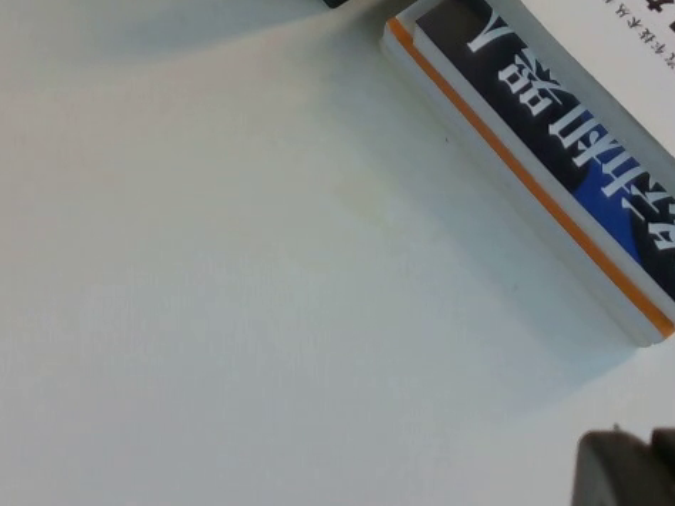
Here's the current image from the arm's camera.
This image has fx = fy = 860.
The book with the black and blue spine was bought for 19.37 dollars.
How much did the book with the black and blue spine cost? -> 19.37 dollars
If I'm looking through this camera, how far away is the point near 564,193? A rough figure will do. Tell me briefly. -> Depth: 15 in.
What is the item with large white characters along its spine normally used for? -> Reading
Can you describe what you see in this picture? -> A pale, mostly bare surface with books at the upper right, one showing white characters on a black and blue spine, and dark gripper tips at the lower right.
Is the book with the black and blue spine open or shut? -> It is shut.
